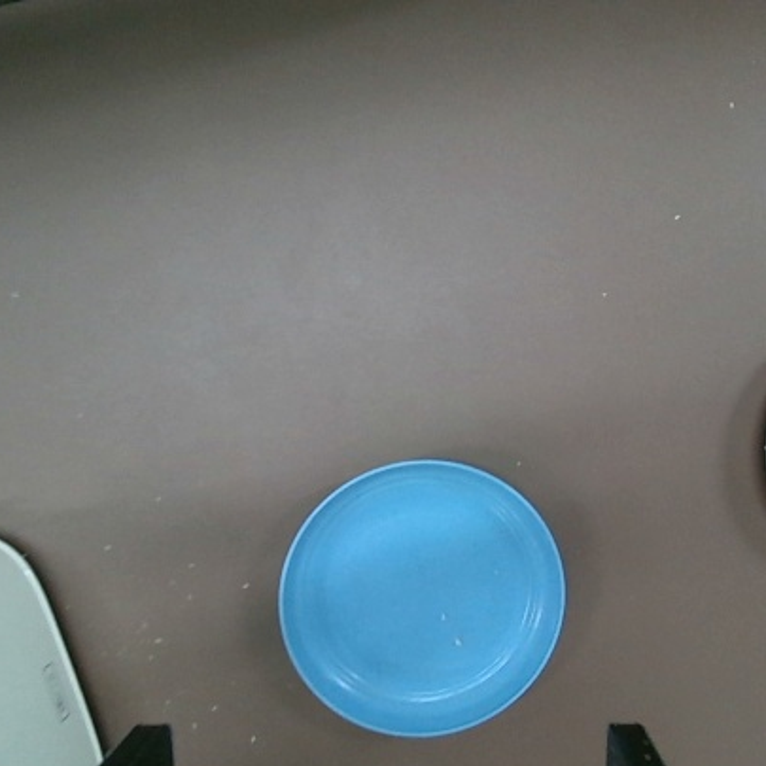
> Is the breadth of the blue plate smaller than 12cm? (Y/N)
N
> Give the depth of the blue plate relative to the camera. Reply in plain English.
From the lens, the blue plate is about 52.2cm away.
